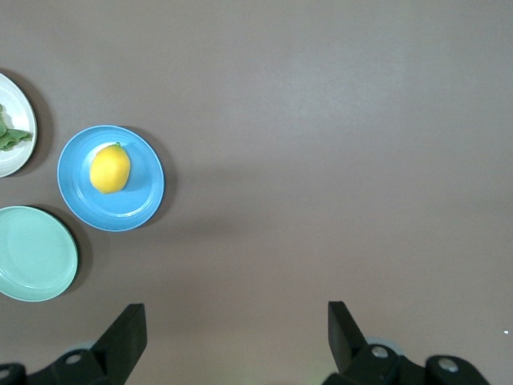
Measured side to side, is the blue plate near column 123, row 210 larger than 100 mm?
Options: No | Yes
Yes
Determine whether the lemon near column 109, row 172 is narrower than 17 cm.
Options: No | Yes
Yes
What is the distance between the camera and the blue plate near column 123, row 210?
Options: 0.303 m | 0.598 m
0.598 m
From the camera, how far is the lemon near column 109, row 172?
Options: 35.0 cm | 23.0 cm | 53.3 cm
53.3 cm
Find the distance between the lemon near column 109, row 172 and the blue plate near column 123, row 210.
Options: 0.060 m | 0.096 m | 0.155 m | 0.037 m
0.096 m
